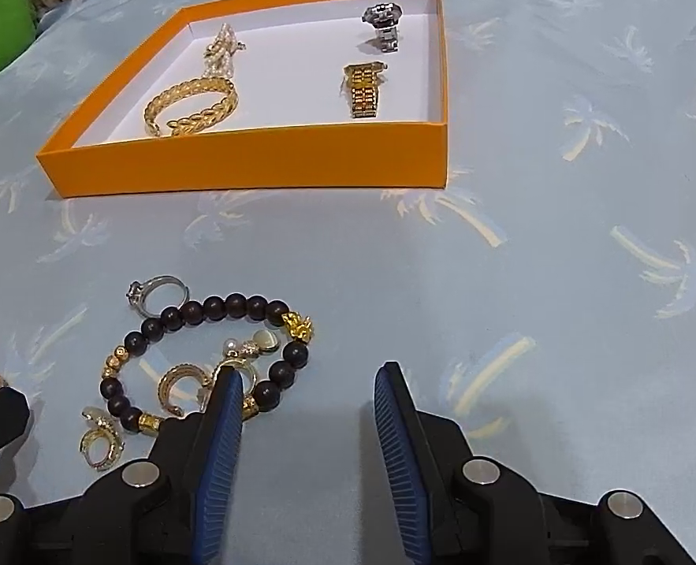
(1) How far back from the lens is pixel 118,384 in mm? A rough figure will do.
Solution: ~150 mm.
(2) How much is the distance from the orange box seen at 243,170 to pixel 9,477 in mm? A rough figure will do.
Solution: ~157 mm.
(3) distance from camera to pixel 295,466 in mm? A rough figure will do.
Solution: ~130 mm.
